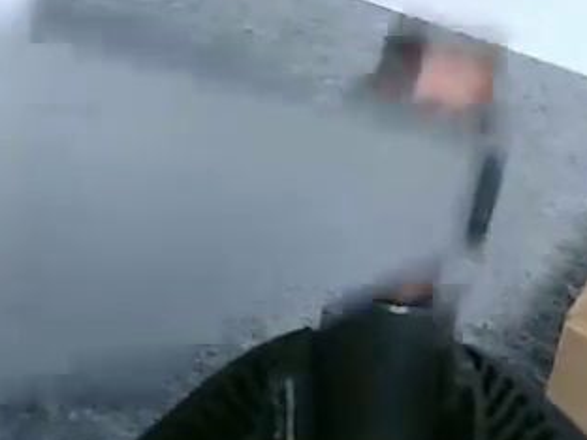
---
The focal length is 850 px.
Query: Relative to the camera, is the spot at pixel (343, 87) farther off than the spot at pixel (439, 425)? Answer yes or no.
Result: Yes.
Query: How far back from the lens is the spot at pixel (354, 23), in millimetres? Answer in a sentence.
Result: Along the camera's viewing axis, the spot at pixel (354, 23) is 517 millimetres out.
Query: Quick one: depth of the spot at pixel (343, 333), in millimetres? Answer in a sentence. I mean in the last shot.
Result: The distance from the camera to the spot at pixel (343, 333) is 114 millimetres.
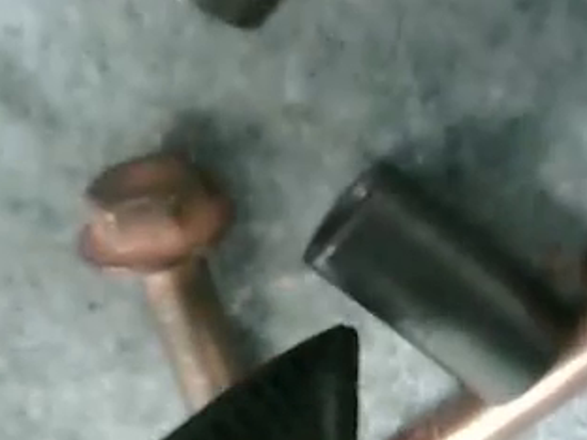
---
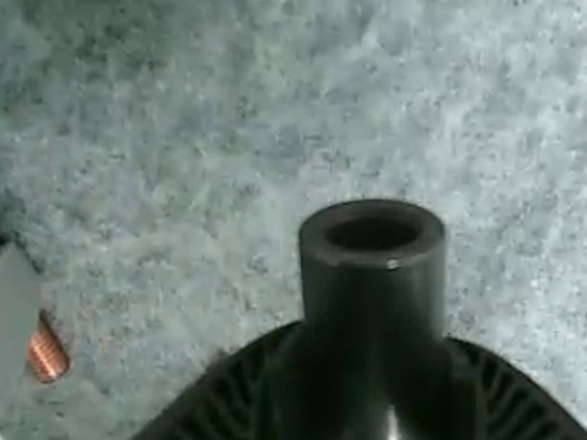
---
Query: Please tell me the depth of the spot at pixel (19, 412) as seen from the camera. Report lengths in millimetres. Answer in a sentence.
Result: The camera is separated from the spot at pixel (19, 412) by 252 millimetres.
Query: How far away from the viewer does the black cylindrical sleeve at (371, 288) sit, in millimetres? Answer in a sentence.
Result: The depth of the black cylindrical sleeve at (371, 288) is 104 millimetres.
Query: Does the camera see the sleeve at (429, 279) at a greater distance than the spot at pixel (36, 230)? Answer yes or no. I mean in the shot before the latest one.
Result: No.
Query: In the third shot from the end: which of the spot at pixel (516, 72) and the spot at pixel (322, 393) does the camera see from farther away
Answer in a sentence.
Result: For the spot at pixel (516, 72) versus the spot at pixel (322, 393), the deeper object is the spot at pixel (516, 72).
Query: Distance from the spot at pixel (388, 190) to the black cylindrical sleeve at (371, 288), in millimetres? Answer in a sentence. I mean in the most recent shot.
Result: The direct distance between the black cylindrical sleeve at (371, 288) and the spot at pixel (388, 190) works out to 107 millimetres.
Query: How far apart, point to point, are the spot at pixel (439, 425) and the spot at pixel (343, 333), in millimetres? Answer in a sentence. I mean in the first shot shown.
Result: A straight line from the spot at pixel (439, 425) to the spot at pixel (343, 333) would be 20 millimetres long.
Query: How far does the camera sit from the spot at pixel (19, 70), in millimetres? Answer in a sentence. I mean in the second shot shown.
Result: The z-distance from the camera to the spot at pixel (19, 70) is 124 millimetres.
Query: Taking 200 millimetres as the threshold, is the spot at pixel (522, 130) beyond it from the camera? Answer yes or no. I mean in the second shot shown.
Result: No.
